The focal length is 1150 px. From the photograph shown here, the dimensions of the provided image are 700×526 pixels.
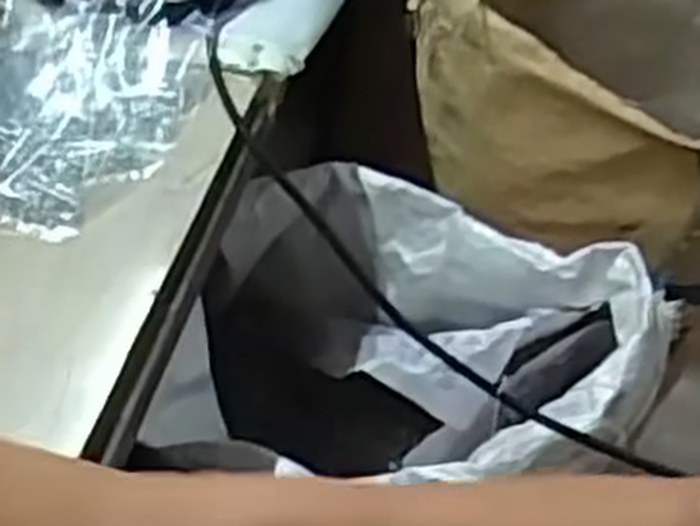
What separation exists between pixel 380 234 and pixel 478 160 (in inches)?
6.03

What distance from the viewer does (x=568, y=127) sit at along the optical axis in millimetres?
870

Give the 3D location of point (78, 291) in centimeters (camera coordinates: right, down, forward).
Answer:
(-12.7, 1.3, 53.4)

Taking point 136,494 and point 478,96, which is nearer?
point 136,494

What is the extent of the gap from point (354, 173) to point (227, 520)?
46.0 centimetres

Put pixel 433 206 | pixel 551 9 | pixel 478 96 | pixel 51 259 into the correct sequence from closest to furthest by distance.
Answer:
pixel 51 259
pixel 433 206
pixel 478 96
pixel 551 9

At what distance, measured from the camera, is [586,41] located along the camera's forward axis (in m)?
1.160

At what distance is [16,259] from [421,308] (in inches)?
12.56

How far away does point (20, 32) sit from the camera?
671 millimetres

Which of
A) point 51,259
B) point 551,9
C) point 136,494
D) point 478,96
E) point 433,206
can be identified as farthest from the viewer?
point 551,9

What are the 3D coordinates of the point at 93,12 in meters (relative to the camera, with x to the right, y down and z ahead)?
(-0.151, -0.147, 0.684)

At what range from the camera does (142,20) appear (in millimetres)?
687

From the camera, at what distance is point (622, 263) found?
68.8 centimetres

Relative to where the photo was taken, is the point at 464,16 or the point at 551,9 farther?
the point at 551,9

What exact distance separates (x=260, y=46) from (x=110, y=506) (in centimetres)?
42.2

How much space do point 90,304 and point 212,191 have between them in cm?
10.4

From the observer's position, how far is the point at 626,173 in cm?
88.5

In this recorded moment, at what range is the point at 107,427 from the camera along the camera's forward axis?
0.481 m

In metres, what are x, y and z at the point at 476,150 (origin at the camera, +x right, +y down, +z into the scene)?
(0.097, -0.086, 0.896)

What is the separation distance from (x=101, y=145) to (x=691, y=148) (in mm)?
456

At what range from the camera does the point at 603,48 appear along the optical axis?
3.825 feet

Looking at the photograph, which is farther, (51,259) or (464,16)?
(464,16)

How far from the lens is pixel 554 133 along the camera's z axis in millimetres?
873
